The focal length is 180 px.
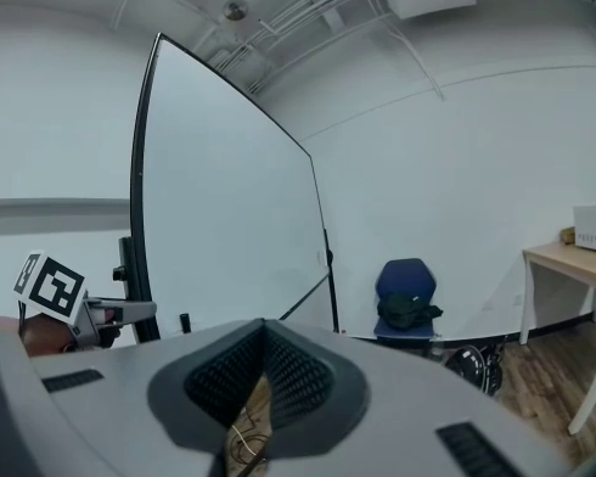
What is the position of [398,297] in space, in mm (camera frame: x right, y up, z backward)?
(773, -451, -1335)

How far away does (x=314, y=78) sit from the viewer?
1.69m

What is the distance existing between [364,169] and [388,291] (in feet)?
3.52

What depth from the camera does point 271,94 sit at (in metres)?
1.96

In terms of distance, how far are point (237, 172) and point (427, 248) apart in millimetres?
1620

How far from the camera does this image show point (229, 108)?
0.47 metres

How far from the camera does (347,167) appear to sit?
1.69 metres

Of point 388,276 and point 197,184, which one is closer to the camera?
point 197,184

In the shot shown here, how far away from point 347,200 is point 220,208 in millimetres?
1503

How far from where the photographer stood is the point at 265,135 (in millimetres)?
679

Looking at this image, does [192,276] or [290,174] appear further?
[290,174]

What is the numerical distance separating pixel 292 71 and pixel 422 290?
8.730 feet

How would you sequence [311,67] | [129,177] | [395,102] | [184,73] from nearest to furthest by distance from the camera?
1. [184,73]
2. [129,177]
3. [395,102]
4. [311,67]

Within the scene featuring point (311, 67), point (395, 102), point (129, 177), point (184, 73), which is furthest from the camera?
point (311, 67)

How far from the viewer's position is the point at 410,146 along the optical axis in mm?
1403

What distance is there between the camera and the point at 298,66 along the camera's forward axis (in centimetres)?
170.9

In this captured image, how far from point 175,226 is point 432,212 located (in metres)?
1.76

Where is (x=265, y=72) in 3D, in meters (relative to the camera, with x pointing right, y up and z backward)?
(-0.316, 2.007, -1.708)

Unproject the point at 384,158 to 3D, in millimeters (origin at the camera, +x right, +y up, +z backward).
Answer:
(797, 695, -1523)

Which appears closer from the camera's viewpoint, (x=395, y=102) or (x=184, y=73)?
(x=184, y=73)

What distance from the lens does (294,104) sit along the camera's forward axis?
72.58 inches

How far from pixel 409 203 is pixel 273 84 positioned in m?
2.13

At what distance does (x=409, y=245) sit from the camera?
1.51m
